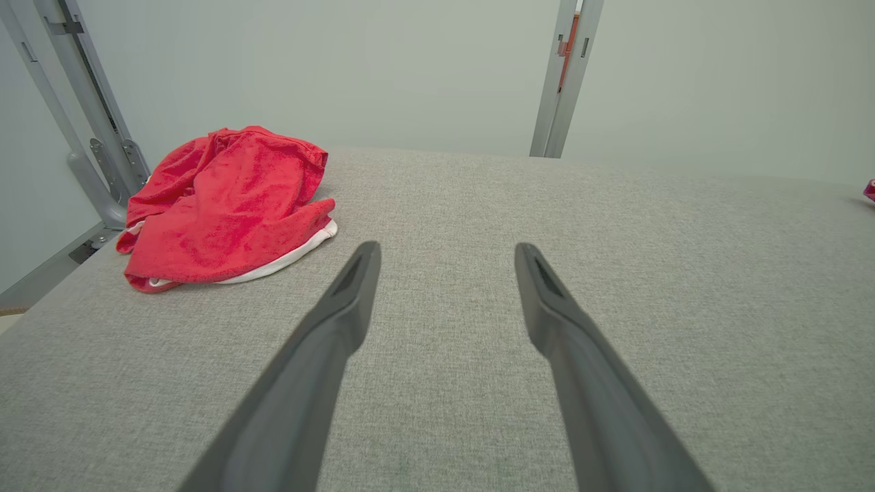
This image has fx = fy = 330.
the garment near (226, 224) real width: 17.6 cm
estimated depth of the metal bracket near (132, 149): 79.4 cm
